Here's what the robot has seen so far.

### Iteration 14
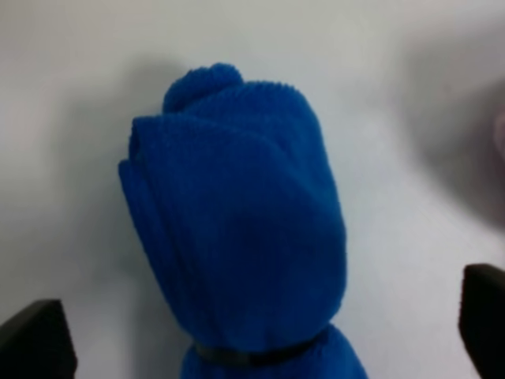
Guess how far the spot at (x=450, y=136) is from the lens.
The camera is 175 mm from the spot at (x=450, y=136).
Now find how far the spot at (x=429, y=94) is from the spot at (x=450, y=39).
About 21 mm apart.

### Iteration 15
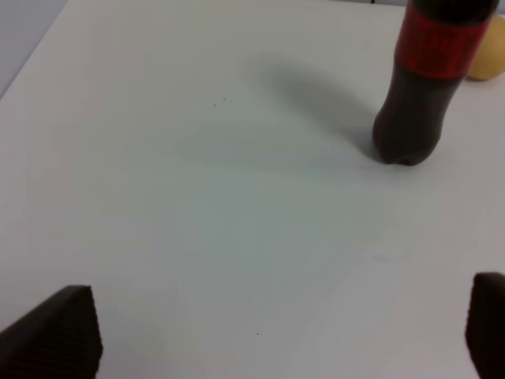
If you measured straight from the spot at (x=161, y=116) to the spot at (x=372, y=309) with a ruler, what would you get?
approx 287 mm
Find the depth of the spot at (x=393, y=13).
About 636 mm.
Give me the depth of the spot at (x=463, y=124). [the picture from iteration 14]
Estimated at 175 mm.
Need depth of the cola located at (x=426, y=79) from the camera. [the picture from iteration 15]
379 mm, roughly.
